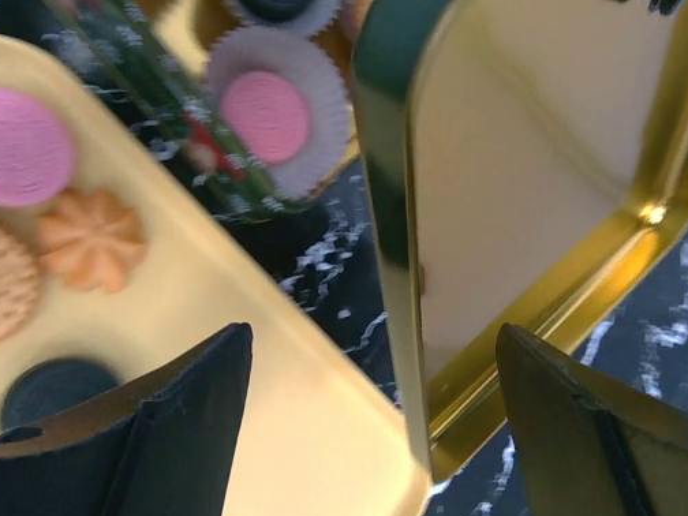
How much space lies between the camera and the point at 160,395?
94 millimetres

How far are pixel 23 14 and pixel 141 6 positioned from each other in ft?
0.148

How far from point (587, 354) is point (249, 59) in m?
0.320

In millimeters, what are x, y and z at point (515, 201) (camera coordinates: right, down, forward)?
(53, -18, 164)

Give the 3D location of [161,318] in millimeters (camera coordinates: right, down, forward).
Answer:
(-81, 27, 242)

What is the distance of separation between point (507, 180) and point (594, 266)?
3.88 inches

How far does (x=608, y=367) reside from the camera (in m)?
0.410

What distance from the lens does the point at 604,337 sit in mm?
411

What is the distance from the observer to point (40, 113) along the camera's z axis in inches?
8.45

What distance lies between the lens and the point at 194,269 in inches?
9.84

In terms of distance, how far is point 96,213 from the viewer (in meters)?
0.222

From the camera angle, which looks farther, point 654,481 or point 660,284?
point 660,284

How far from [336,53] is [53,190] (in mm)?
150

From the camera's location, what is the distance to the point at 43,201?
212 mm

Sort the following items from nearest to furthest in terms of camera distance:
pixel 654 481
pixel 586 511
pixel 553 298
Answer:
pixel 654 481 → pixel 586 511 → pixel 553 298

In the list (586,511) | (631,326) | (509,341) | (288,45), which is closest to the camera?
(586,511)

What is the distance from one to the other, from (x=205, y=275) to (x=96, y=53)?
0.105 meters

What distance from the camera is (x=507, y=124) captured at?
5.55 inches

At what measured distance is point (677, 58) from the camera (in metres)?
0.178

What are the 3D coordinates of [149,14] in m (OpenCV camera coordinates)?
(-0.086, -0.108, 0.242)

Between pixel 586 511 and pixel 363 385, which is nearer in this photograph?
pixel 586 511

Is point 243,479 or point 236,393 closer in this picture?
point 236,393

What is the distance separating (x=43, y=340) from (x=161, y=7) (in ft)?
0.499
